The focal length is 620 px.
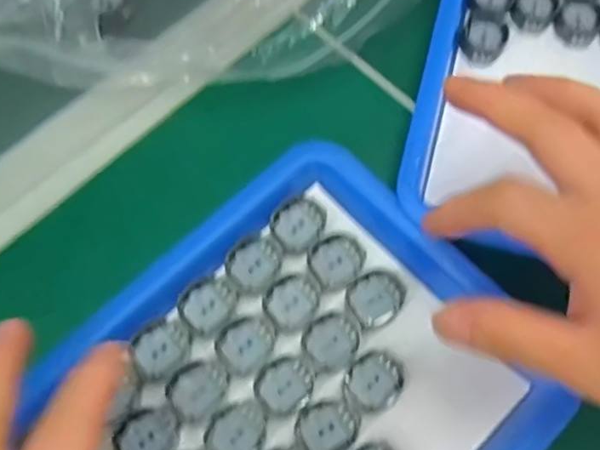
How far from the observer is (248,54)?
34.7cm

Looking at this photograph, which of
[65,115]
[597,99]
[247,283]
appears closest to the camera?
[597,99]

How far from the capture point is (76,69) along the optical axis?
0.317 m

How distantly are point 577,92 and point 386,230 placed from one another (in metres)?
0.108

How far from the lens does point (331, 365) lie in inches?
11.22

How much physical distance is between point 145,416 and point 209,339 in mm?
44

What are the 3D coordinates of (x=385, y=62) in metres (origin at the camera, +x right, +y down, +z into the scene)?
(0.057, -0.107, 0.406)

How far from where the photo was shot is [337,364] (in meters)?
0.286

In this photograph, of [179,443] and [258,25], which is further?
[258,25]

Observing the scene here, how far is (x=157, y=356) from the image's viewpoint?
282 mm

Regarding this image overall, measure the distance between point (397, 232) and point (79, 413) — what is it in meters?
0.169

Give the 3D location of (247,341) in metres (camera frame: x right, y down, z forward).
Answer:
(-0.025, 0.054, 0.288)

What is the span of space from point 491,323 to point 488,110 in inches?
3.34

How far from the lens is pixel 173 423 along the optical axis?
0.902ft

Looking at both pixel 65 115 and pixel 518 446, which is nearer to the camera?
pixel 518 446

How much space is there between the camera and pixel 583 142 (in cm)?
22.4

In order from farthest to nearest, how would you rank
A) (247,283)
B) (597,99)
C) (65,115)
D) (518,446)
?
1. (65,115)
2. (247,283)
3. (518,446)
4. (597,99)

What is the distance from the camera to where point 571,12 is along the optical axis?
1.169 ft

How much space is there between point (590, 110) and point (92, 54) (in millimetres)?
244

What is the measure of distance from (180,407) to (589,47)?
29.8 cm

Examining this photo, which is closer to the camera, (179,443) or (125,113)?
(179,443)

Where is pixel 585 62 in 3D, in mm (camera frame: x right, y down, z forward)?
(166, -94, 357)

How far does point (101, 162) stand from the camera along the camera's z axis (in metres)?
0.344
